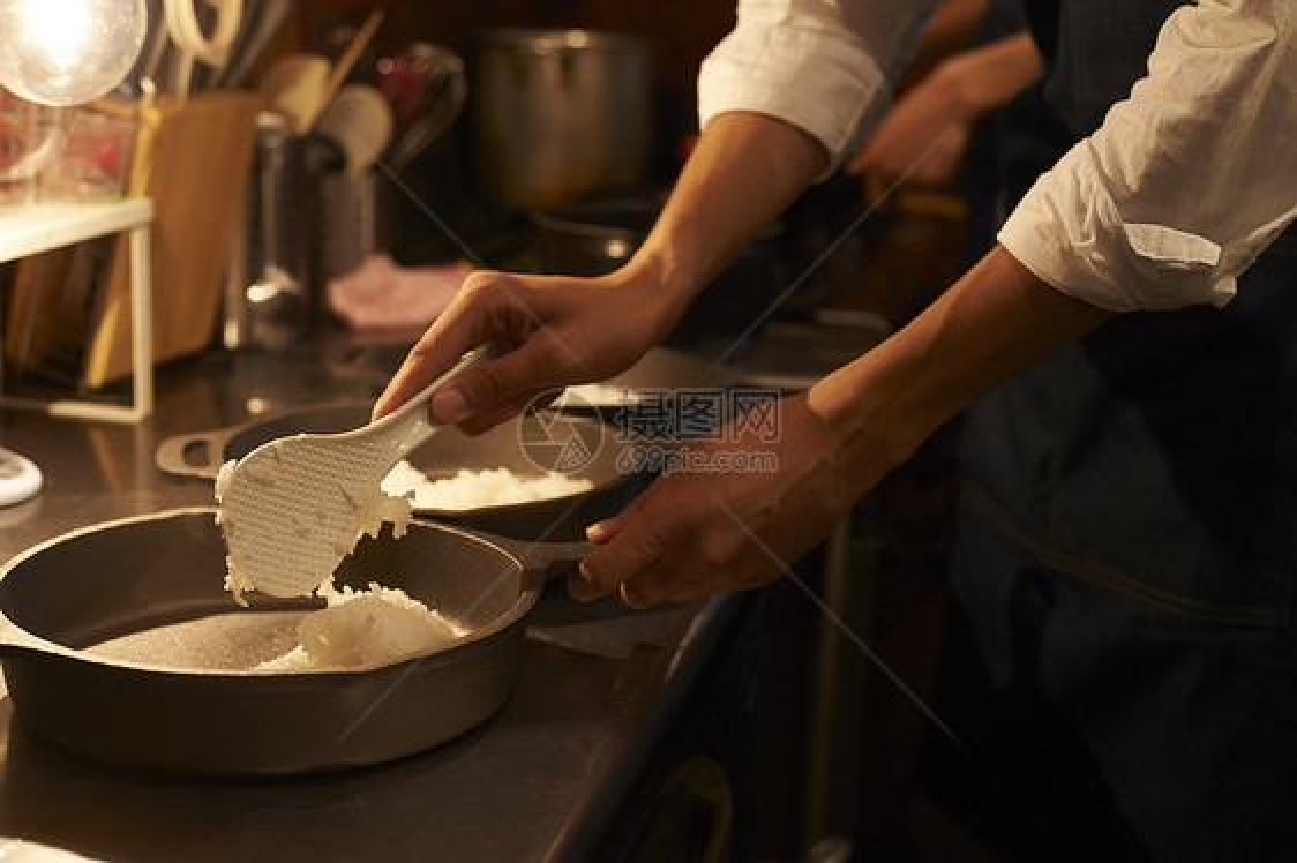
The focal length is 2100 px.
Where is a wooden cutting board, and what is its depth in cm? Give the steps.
Position in the image: (181, 227)
Endpoints: (125, 374), (220, 93)
Apparent size = sqrt((220 - 125)^2 + (374 - 93)^2) = 297 px
Actual size ≈ 26.3 cm
Depth = focal length * actual size / apparent size = 2100 * 26.3 / 297 = 186.0 cm
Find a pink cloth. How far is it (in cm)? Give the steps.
Position in the image: (393, 294)
Endpoints: (326, 301), (462, 282)
Apparent size = sqrt((462 - 326)^2 + (301 - 282)^2) = 137 px
Actual size ≈ 13.8 cm
Depth = focal length * actual size / apparent size = 2100 * 13.8 / 137 = 211.5 cm
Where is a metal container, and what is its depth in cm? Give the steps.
Position in the image: (559, 114)
Endpoints: (476, 158), (649, 65)
Apparent size = sqrt((649 - 476)^2 + (158 - 65)^2) = 196 px
Actual size ≈ 24.2 cm
Depth = focal length * actual size / apparent size = 2100 * 24.2 / 196 = 259.3 cm
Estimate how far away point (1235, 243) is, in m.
1.402
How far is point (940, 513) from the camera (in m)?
2.226
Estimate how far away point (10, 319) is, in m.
1.780
